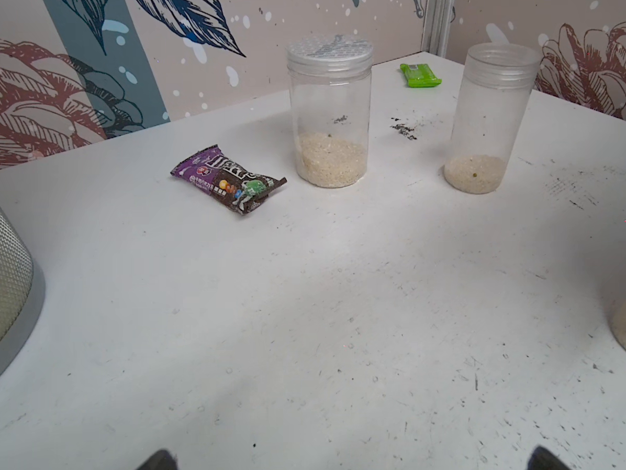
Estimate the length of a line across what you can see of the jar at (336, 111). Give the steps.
Physical span ≈ 7.8 cm
Opposite edges: (291, 111), (369, 111)
Span in pixels = 369 - 291 = 78 px
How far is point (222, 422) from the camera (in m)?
0.216
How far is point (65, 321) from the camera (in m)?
0.265
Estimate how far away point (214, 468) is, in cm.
19.8
